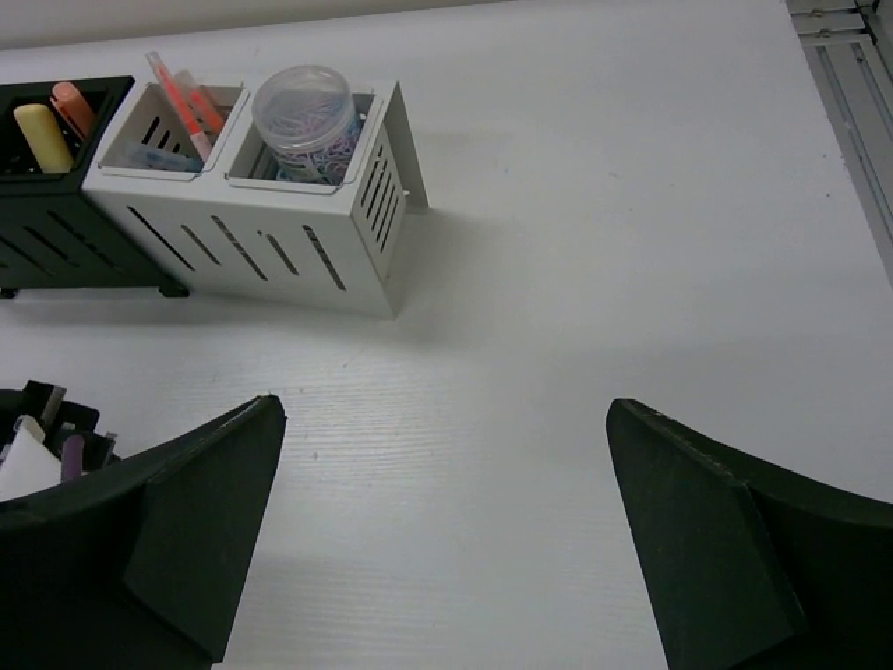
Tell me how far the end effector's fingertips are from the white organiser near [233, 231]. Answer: around 25.1 cm
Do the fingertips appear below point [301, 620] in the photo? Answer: no
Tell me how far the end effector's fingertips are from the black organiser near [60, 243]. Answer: around 36.9 cm
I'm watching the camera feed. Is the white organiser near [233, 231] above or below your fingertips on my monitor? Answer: above
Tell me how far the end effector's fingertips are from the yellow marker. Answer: around 40.1 cm
